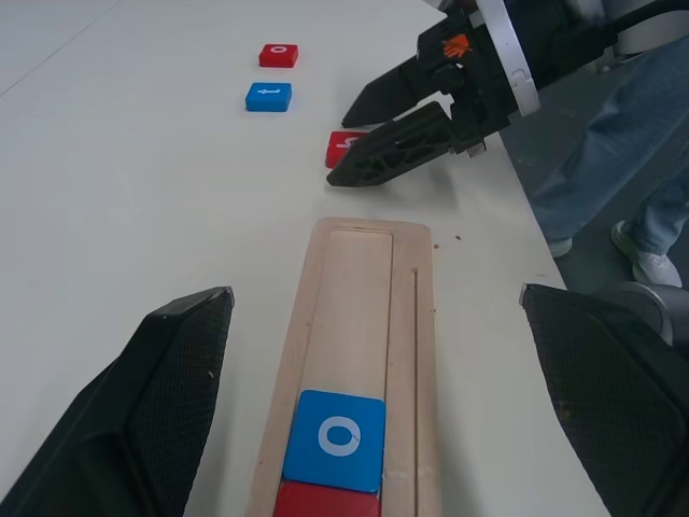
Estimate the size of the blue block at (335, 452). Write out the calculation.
Actual size: about 2.8 cm
Edge pixels: (330, 485), (344, 394)
Size in the image = sqrt((344 - 330)^2 + (485 - 394)^2) = 92 px
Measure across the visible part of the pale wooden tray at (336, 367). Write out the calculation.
Actual size: about 5.6 cm
Edge pixels: (279, 367), (434, 367)
Size in the image = 434 - 279 = 155 px
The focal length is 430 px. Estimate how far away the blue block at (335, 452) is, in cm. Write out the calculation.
Depth = focal length * actual size / size in the image = 430 * 2.8 / 92 = 13.1 cm
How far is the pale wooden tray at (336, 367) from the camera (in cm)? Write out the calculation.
Depth = focal length * actual size / size in the image = 430 * 5.6 / 155 = 15.5 cm
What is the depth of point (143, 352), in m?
0.068
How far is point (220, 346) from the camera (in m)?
0.095
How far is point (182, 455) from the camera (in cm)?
7.2
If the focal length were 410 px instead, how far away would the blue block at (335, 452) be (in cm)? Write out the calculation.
Depth = focal length * actual size / size in the image = 410 * 2.8 / 92 = 12.5 cm
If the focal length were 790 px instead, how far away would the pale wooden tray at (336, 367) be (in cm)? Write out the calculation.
Depth = focal length * actual size / size in the image = 790 * 5.6 / 155 = 28.5 cm
